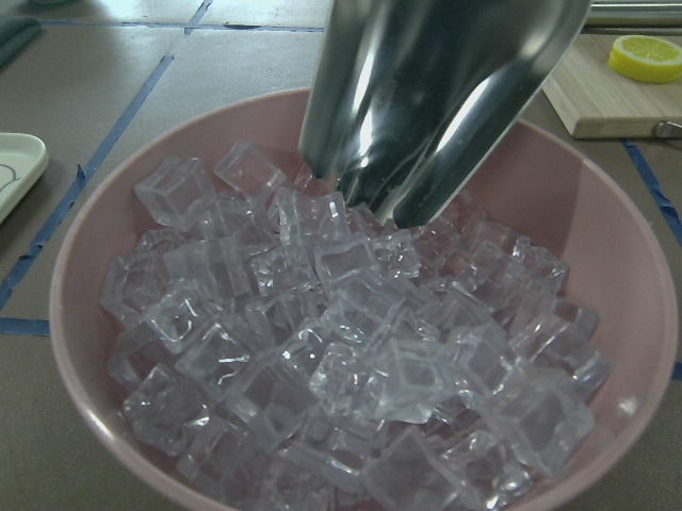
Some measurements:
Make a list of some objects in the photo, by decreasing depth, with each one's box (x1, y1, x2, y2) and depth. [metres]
green cloth: [0, 16, 42, 68]; 0.494 m
yellow lemon slice: [608, 35, 682, 83]; 0.408 m
wooden cutting board: [543, 34, 682, 138]; 0.392 m
white plate: [0, 133, 48, 222]; 0.357 m
clear plastic ice cube: [213, 142, 293, 204]; 0.233 m
pink bowl: [49, 90, 678, 511]; 0.224 m
clear plastic ice cube: [277, 188, 350, 245]; 0.222 m
clear plastic ice cube: [134, 156, 216, 232]; 0.213 m
clear plastic ice cube: [250, 246, 319, 296]; 0.208 m
clear plastic ice cube: [143, 280, 220, 355]; 0.183 m
clear plastic ice cube: [176, 313, 258, 402]; 0.180 m
clear plastic ice cube: [510, 313, 612, 400]; 0.175 m
clear plastic ice cube: [107, 322, 174, 392]; 0.172 m
clear plastic ice cube: [223, 357, 318, 451]; 0.172 m
clear plastic ice cube: [286, 408, 387, 492]; 0.165 m
clear plastic ice cube: [123, 364, 209, 456]; 0.161 m
clear plastic ice cube: [364, 427, 465, 511]; 0.155 m
clear plastic ice cube: [478, 364, 595, 477]; 0.154 m
clear plastic ice cube: [442, 429, 533, 511]; 0.154 m

